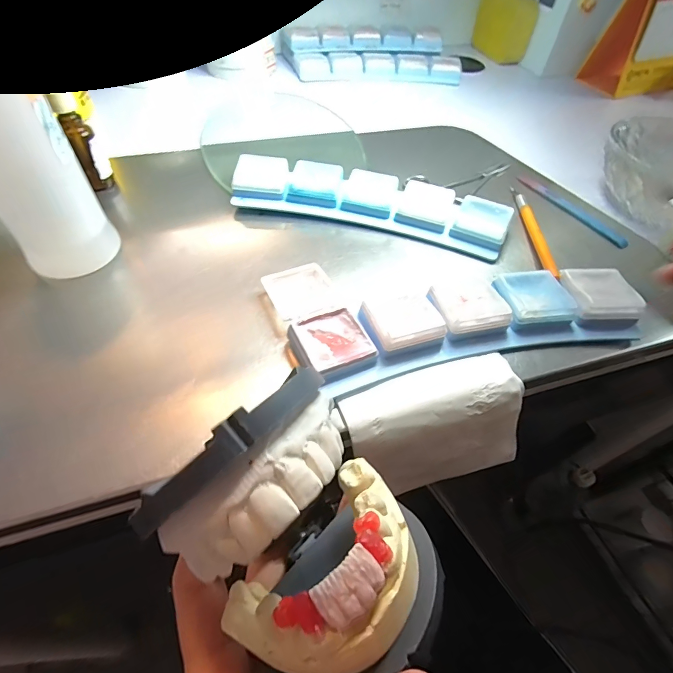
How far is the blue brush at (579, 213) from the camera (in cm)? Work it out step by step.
Edge pixels: (518, 177), (625, 247)
Real size across the line of sight: about 11.3 cm
Apparent size = sqrt((625 - 518)^2 + (247 - 177)^2) = 128 px
Focal length: about 380 px
Distance = focal length * real size / apparent size = 380 * 11.3 / 128 = 33.5 cm
